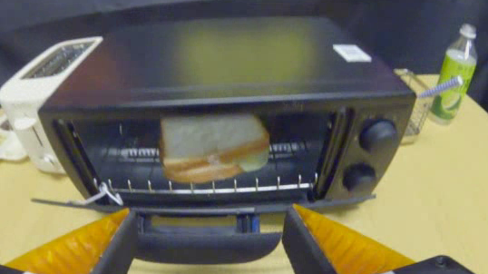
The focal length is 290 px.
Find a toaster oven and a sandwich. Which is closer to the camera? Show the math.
Toaster oven: at (225, 112), depth ≈ 21.3 cm
Sandwich: at (215, 146), depth ≈ 26.9 cm
Compare the depths: 21.3 < 26.9
Closer: toaster oven
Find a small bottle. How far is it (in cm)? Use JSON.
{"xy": [453, 67], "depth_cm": 37.3}
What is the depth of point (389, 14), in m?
0.66
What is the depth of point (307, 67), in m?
0.25
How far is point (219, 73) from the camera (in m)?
0.25
